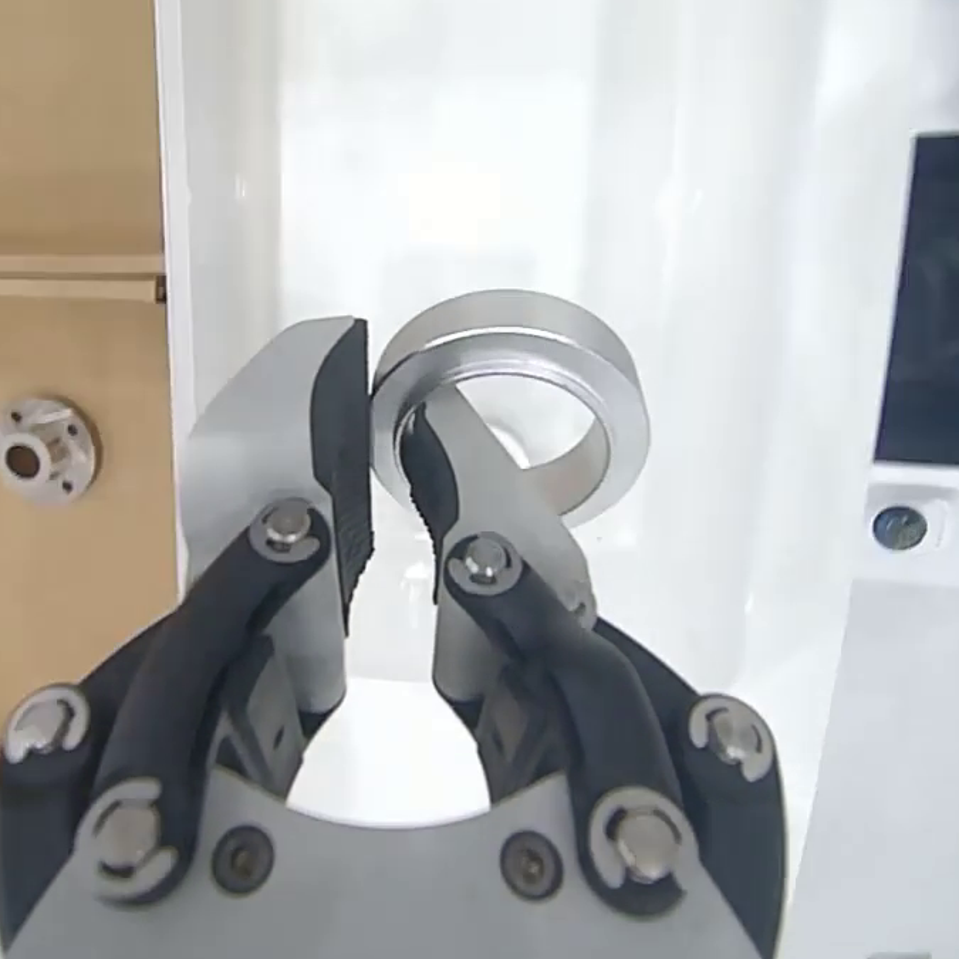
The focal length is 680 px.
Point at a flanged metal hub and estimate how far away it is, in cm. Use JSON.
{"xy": [43, 451], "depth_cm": 32.0}
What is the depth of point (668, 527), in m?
0.317
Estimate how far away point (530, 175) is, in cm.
29.4
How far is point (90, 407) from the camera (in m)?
0.334
